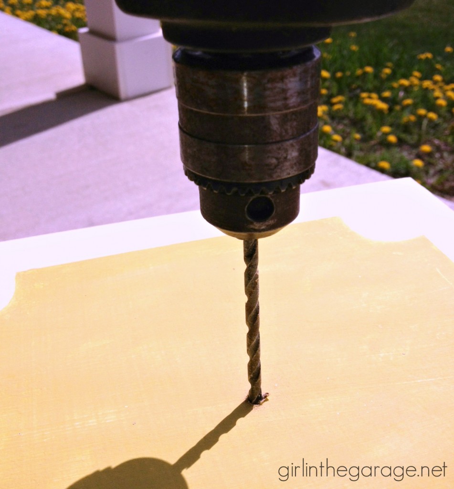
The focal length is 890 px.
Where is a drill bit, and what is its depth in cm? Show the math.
Pixel: (253, 319)
Opposite edges: (250, 239), (256, 402)
Apparent span = sqrt((256 - 250)^2 + (402 - 239)^2) = 163 px
True span: about 5.0 cm
Depth = focal length * true span / apparent span = 890 * 5.0 / 163 = 27.3 cm
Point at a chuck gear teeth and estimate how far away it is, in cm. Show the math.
Pixel: (249, 186)
Opposite edges: (190, 180), (310, 177)
Apparent span = sqrt((310 - 190)^2 + (180 - 177)^2) = 120 px
True span: about 3.1 cm
Depth = focal length * true span / apparent span = 890 * 3.1 / 120 = 23.0 cm
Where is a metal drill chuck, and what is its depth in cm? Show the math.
Pixel: (248, 134)
Opposite edges: (245, 55), (251, 239)
Apparent span = sqrt((251 - 245)^2 + (239 - 55)^2) = 184 px
True span: about 4.6 cm
Depth = focal length * true span / apparent span = 890 * 4.6 / 184 = 22.2 cm
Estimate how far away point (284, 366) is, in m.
0.307
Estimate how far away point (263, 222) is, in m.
0.238
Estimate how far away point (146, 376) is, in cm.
30.4
